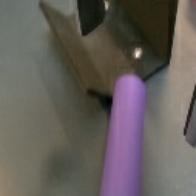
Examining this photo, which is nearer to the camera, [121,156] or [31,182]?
[121,156]

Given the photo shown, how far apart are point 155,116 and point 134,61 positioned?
5.7cm

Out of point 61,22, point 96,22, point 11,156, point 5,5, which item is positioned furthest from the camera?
point 5,5

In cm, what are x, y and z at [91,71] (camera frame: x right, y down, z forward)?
(-0.6, -2.1, 25.9)

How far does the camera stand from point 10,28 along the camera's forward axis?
0.334 m

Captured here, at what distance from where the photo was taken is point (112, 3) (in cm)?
32.5

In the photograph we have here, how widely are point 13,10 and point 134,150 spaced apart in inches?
9.65

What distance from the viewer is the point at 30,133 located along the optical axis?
255 millimetres

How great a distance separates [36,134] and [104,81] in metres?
0.082

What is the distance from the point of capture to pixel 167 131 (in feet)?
0.774

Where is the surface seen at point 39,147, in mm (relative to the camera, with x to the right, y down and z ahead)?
(-58, 37, 247)

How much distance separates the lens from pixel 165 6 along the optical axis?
23.5 centimetres

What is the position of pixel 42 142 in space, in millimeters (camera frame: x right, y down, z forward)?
(-55, 34, 248)

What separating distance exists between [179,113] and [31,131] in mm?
154

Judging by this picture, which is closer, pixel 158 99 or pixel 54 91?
pixel 158 99

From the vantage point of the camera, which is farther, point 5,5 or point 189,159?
point 5,5

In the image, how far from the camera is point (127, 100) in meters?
0.220

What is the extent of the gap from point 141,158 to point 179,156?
45mm

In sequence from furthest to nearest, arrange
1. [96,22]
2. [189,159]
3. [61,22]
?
[61,22], [189,159], [96,22]

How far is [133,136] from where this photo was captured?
0.668 ft

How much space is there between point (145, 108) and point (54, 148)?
3.86 inches

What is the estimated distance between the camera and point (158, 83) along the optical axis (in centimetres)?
26.4

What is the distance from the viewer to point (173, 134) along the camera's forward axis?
0.233 metres
